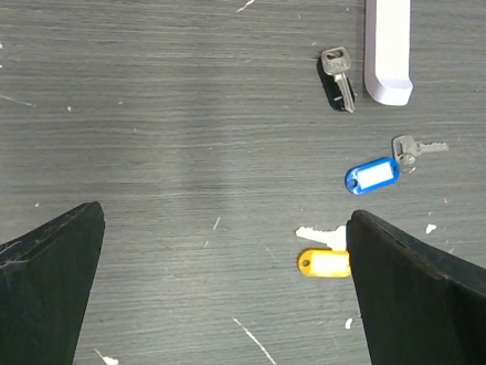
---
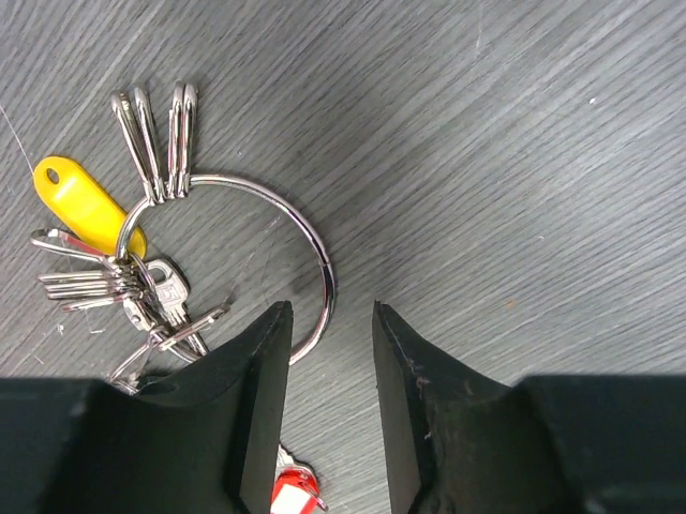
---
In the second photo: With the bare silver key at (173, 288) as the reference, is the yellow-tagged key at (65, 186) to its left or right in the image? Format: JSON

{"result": "left"}

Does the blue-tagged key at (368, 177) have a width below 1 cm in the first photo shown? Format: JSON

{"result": false}

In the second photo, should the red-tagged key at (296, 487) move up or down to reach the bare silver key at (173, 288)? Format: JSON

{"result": "up"}

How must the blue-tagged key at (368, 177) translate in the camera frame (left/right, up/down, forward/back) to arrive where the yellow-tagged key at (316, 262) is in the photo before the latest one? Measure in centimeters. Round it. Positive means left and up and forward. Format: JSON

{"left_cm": 4, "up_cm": -7, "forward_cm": -1}

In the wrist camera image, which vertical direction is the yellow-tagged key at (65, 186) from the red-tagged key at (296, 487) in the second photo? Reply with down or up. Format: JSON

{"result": "up"}

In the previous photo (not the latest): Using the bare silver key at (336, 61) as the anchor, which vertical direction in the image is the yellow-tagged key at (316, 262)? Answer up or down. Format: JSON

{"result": "down"}

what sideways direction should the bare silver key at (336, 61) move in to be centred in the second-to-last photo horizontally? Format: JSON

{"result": "left"}

